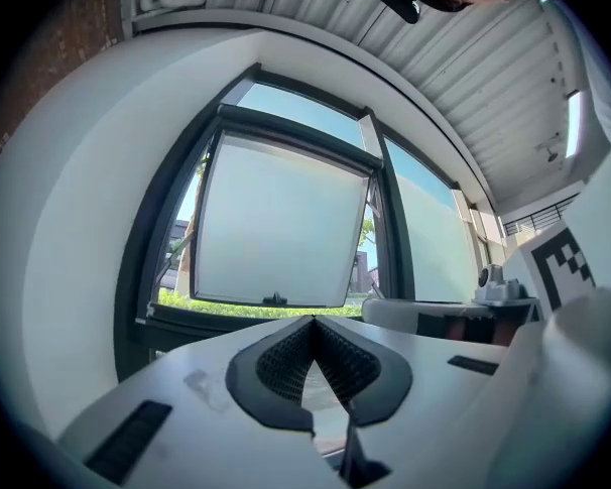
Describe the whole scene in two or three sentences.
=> A wide-angle view shows a gripper with dark, textured fingertips in front of large dark-framed windows. One window pane is tilted open, with greenery visible beyond it. White walls and a ribbed ceiling surround the windows, and a black-and-white square marker is at the right.
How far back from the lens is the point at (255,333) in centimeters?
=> Looks like 8 cm.
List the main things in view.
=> Gripper fingers, windows, white walls, ribbed ceiling, ceiling light, black-and-white marker, greenery outside
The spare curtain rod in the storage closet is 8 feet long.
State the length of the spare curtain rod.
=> The spare curtain rod is 8 feet long.
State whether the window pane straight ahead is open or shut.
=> Tilted open
